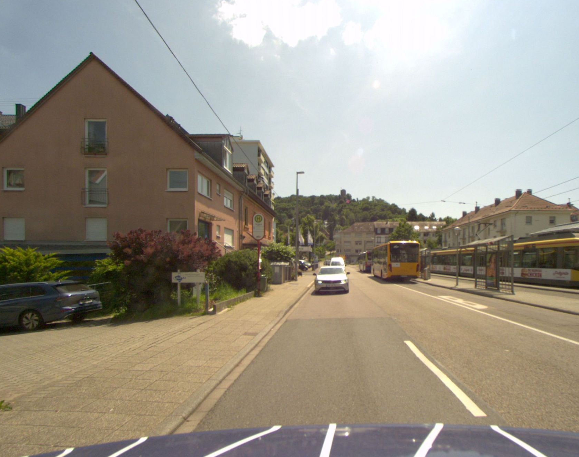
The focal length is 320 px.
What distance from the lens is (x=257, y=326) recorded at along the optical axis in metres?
8.25

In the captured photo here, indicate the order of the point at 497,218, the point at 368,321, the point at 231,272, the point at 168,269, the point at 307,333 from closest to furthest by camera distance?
1. the point at 307,333
2. the point at 368,321
3. the point at 168,269
4. the point at 231,272
5. the point at 497,218

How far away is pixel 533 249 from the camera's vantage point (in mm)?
21747

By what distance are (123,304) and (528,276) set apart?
23.0 metres

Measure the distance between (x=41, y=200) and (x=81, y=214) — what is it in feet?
7.68

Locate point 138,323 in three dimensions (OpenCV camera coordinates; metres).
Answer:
(-4.34, 2.84, 9.68)

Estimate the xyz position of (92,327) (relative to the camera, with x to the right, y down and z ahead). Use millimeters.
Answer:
(-6019, 3115, 10438)

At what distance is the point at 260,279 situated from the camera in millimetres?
13897

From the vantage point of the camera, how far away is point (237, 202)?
2600 cm

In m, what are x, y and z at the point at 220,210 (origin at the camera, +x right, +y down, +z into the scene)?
(-4.43, -1.10, 22.34)

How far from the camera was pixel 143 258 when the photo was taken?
1054 cm

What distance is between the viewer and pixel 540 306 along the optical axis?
368 inches

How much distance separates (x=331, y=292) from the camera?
1528 centimetres

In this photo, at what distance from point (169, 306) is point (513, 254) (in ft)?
48.7

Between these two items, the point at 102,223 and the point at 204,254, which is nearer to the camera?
the point at 204,254

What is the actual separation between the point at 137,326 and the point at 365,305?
24.0 feet

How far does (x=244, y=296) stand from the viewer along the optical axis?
12.5 m

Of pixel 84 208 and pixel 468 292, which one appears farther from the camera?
pixel 84 208

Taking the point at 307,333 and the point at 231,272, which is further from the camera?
the point at 231,272

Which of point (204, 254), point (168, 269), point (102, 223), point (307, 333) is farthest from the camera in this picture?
point (102, 223)

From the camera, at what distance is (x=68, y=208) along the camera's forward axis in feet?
64.2

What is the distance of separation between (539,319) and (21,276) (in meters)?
16.9

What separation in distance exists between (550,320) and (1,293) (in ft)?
51.9
